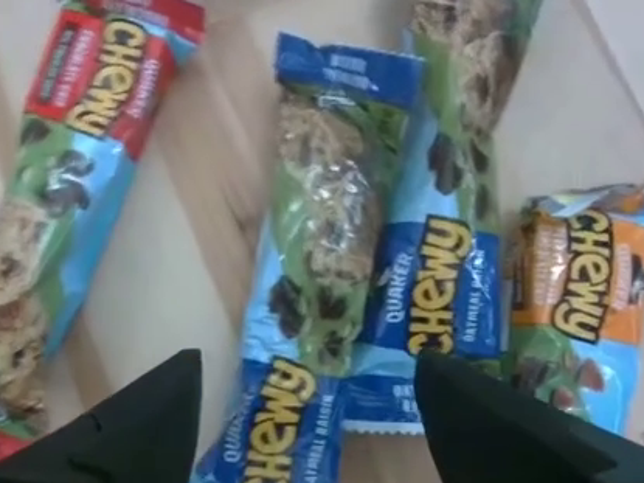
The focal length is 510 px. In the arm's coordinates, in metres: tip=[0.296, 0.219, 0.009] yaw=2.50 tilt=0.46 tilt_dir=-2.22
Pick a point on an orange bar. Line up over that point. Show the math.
Orange bar: at (579, 295)
Going straight down, the gripper lands at: (307, 367)
Gap right in the image ≈ 0.067 m
Gap up in the image ≈ 0.017 m
Image right, in the arm's axes = (cos(yaw), sin(yaw)) = (cos(2.50), sin(2.50)) = (-0.801, 0.598)
Image up, in the arm's axes = (-sin(yaw), cos(yaw)) = (-0.598, -0.801)
Move = gap right * image right + gap up * image up = 0.067 * (-0.801, 0.598) + 0.017 * (-0.598, -0.801) = (-0.064, 0.026) m
Goal = tip + move = (0.296, 0.219) + (-0.064, 0.026) = (0.232, 0.245) m
Length of the move = sqrt((-0.064)^2 + 0.026^2) = 0.069 m
Lined up before the move (within 0.02 m)? 0.069 >= 0.02, so no
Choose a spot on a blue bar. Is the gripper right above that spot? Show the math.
Blue bar: at (317, 280)
Going straight down, the gripper lands at: (307, 367)
Gap right in the image ≈ 0.002 m
Gap up in the image ≈ 0.020 m
Image right, in the arm's axes = (cos(yaw), sin(yaw)) = (cos(2.50), sin(2.50)) = (-0.801, 0.598)
Image up, in the arm's axes = (-sin(yaw), cos(yaw)) = (-0.598, -0.801)
Move = gap right * image right + gap up * image up = 0.002 * (-0.801, 0.598) + 0.020 * (-0.598, -0.801) = (-0.014, -0.015) m
Goal = tip + move = (0.296, 0.219) + (-0.014, -0.015) = (0.282, 0.204) m
Length of the move = sqrt((-0.014)^2 + (-0.015)^2) = 0.021 m
Lined up (within 0.02 m)? 0.021 >= 0.02, so no
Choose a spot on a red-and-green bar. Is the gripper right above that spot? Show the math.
Red-and-green bar: at (30, 266)
Going straight down, the gripper lands at: (307, 367)
Gap right in the image ≈ -0.064 m
Gap up in the image ≈ 0.024 m
Image right, in the arm's axes = (cos(yaw), sin(yaw)) = (cos(2.50), sin(2.50)) = (-0.801, 0.598)
Image up, in the arm's axes = (-sin(yaw), cos(yaw)) = (-0.598, -0.801)
Move = gap right * image right + gap up * image up = -0.064 * (-0.801, 0.598) + 0.024 * (-0.598, -0.801) = (0.037, -0.057) m
Goal = tip + move = (0.296, 0.219) + (0.037, -0.057) = (0.333, 0.162) m
Length of the move = sqrt(0.037^2 + (-0.057)^2) = 0.068 m
Lined up (within 0.02 m)? 0.068 >= 0.02, so no
